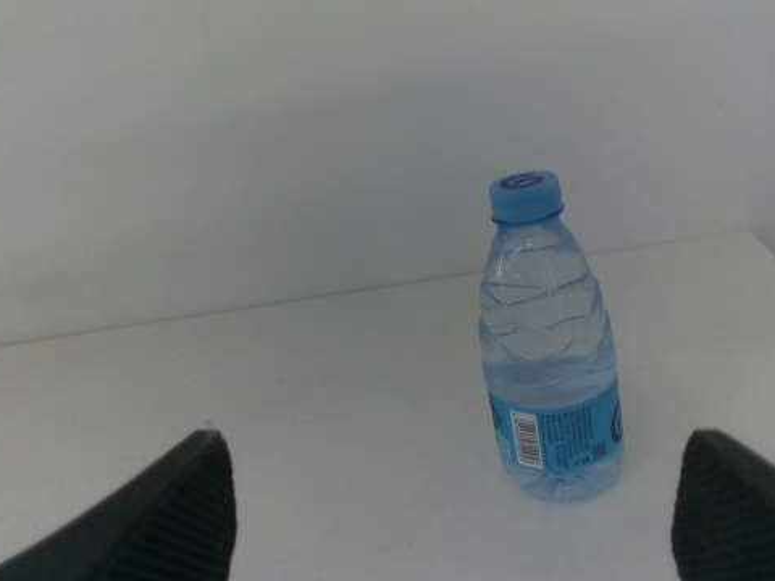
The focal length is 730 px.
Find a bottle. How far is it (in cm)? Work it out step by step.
Location: (543, 325)
Opposite edges: (530, 173), (563, 501)
Apparent span = sqrt((563 - 530)^2 + (501 - 173)^2) = 330 px
Actual span: about 16.3 cm
Distance from the camera = focal length * actual span / apparent span = 730 * 16.3 / 330 = 36.1 cm
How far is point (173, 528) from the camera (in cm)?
9.3
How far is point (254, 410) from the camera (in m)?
0.498
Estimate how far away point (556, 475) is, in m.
0.354
